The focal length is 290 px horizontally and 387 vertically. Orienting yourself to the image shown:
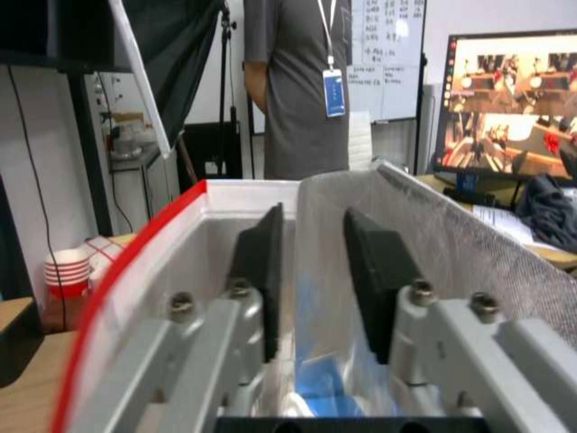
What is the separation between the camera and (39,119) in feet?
2.898

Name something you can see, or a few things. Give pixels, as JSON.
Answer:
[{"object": "closed disposable takeout box", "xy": [322, 313]}]

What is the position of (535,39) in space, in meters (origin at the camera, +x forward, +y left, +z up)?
(0.980, -0.828, 0.450)

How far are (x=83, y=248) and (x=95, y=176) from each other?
220mm

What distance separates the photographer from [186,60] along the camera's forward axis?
1119 millimetres

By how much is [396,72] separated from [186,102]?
202.9 cm

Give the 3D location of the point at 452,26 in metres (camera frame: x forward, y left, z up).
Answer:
(2.585, -1.450, 1.282)

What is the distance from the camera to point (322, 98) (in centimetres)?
102.5

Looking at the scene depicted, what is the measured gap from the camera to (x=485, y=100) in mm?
1054

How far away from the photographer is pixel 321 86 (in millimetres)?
1019

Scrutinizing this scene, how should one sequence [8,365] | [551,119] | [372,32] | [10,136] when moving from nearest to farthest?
[8,365] → [10,136] → [551,119] → [372,32]

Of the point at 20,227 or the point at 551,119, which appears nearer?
the point at 20,227

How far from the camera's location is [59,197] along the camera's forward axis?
37.31 inches

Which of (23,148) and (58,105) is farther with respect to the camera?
(58,105)

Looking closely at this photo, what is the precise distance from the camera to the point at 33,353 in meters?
0.547

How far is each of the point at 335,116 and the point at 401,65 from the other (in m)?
1.821

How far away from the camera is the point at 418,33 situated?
2.442 metres

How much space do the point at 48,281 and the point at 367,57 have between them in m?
2.441
